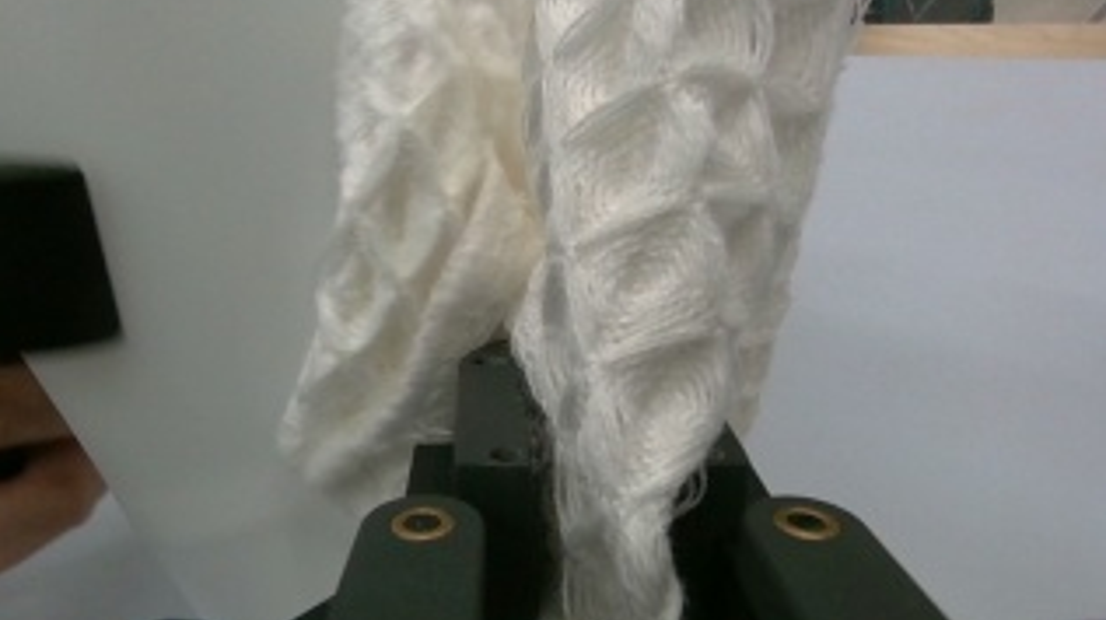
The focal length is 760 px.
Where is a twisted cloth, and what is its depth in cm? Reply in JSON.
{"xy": [586, 82], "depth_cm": 7.8}
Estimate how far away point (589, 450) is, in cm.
7.7
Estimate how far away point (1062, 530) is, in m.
0.175
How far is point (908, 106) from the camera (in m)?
0.343
